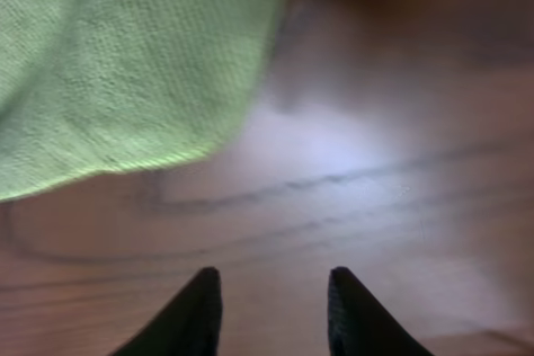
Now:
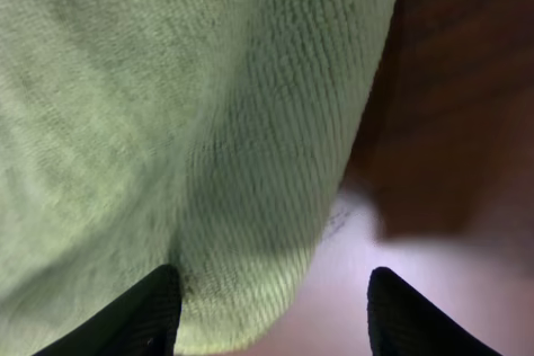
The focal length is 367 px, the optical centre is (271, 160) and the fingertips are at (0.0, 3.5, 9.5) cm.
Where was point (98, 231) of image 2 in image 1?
[38, 66]
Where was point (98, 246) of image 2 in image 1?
[39, 81]
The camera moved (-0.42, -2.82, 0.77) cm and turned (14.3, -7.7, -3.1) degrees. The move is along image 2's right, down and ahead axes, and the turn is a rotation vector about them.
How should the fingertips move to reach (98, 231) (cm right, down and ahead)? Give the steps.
Same point in image 1: (38, 66)
Lens distortion: small
With the camera's turn undone = (38, 66) rotated by (-14.3, 7.7, 3.1) degrees = (111, 153)
Shift in y = 153 - 231 = -78 px
Pixels from centre = 153 - 160 = -7 px
Depth = (focal length × move down - pixels from centre × move ahead) / shift = (367 × (-2.82) - (-7) × 0.77) / (-78) = (-1034.94 - (-5.39)) / (-78) = -1029.55 / (-78) = 13.2 cm
Right of the camera = (x - centre x) × depth / focal length = (98 - 271) × 13.2 / 367 = -6.2 cm
Down from the camera = (y - centre y) × depth / focal length = (231 - 160) × 13.2 / 367 = 2.6 cm
From the fingertips = (right, down, depth) - fingertips = (-6.2, 2.6, 13.2) - (0.0, 3.5, 9.5) = (-6.2, -0.9, 3.7) cm
Between the fingers? no
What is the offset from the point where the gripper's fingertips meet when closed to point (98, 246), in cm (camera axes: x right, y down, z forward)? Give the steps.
Same point in image 1: (39, 81)
Lens distortion: small
With the camera's turn undone = (39, 81) rotated by (-14.3, 7.7, 3.1) degrees = (109, 166)
Shift in y = 166 - 246 = -80 px
Pixels from centre = 166 - 160 = 6 px
Depth = (focal length × move down - pixels from centre × move ahead) / shift = (367 × (-2.82) - 6 × 0.77) / (-80) = (-1034.94 - 4.62) / (-80) = -1039.56 / (-80) = 13.0 cm
Right of the camera = (x - centre x) × depth / focal length = (98 - 271) × 13.0 / 367 = -6.1 cm
Down from the camera = (y - centre y) × depth / focal length = (246 - 160) × 13.0 / 367 = 3.0 cm
From the fingertips = (right, down, depth) - fingertips = (-6.1, 3.0, 13.0) - (0.0, 3.5, 9.5) = (-6.1, -0.5, 3.5) cm
Between the fingers? no
